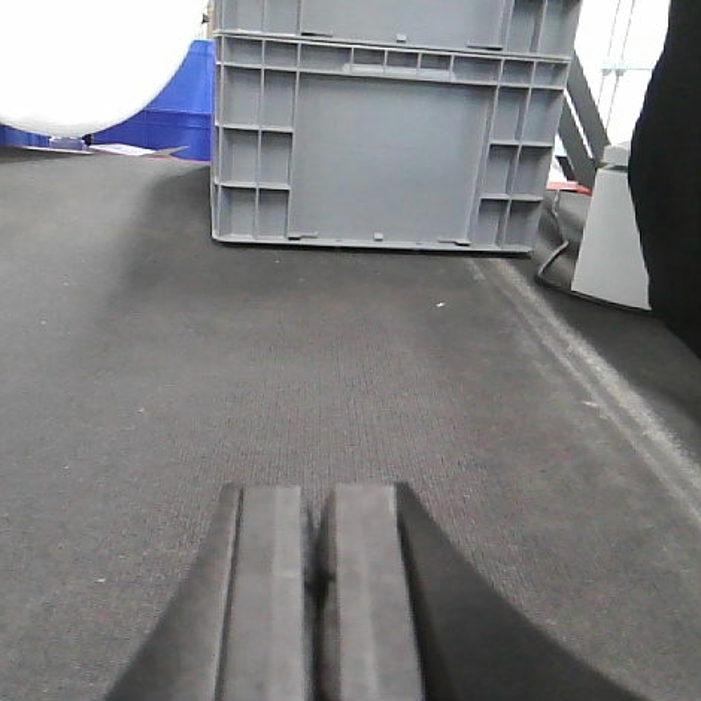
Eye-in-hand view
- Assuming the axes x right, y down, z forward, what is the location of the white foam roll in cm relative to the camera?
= (-46.7, -42.7, 116.5)
